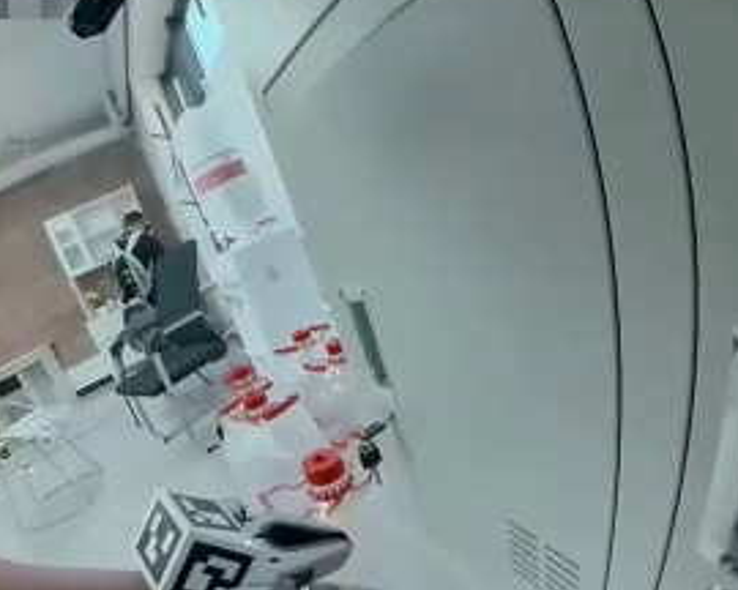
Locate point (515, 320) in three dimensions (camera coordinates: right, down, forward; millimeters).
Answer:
(73, 12, 207)

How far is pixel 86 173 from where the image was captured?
4023 millimetres

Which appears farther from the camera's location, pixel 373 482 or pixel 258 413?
pixel 258 413

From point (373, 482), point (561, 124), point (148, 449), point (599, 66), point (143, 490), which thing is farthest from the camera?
point (148, 449)

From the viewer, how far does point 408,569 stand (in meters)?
0.50

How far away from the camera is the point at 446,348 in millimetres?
268

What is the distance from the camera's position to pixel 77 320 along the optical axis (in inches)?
158.66

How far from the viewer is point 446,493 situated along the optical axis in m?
0.34

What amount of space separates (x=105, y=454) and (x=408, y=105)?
2873 mm

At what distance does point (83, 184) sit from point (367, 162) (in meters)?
5.05

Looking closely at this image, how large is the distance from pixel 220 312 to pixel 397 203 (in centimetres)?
294.0

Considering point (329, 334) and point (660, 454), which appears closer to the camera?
point (660, 454)

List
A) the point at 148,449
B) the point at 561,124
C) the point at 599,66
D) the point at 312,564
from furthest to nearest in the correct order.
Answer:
the point at 148,449, the point at 312,564, the point at 561,124, the point at 599,66

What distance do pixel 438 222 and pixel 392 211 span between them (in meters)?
0.04

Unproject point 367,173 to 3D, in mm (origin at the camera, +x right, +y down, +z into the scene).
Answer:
(0, -78, 267)

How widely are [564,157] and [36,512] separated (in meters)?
2.83

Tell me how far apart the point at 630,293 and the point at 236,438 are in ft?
3.15

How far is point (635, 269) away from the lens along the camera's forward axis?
0.14 metres

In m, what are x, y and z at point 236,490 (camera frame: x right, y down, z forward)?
(-0.529, 0.787, 1.488)

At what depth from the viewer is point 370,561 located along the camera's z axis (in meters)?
0.51

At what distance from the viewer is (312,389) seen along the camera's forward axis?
3.500ft

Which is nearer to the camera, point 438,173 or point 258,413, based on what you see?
point 438,173

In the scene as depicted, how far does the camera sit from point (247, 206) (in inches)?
59.02
